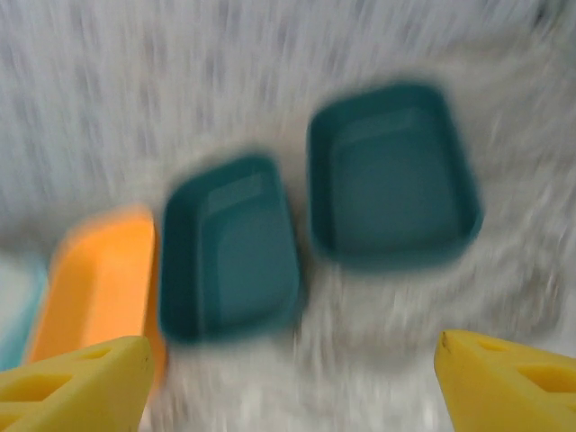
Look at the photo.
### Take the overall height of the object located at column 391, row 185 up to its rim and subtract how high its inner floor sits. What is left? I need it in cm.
~6.2 centimeters

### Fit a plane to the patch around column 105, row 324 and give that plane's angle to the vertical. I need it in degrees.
~90°

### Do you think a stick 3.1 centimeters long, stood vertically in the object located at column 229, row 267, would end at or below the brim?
yes

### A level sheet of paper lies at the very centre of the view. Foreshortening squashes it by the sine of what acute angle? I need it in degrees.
~52°

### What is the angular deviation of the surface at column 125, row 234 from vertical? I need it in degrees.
~10°

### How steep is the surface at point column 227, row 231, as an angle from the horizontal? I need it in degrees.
~1°

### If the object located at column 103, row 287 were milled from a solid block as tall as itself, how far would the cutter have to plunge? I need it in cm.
~6.0 centimeters

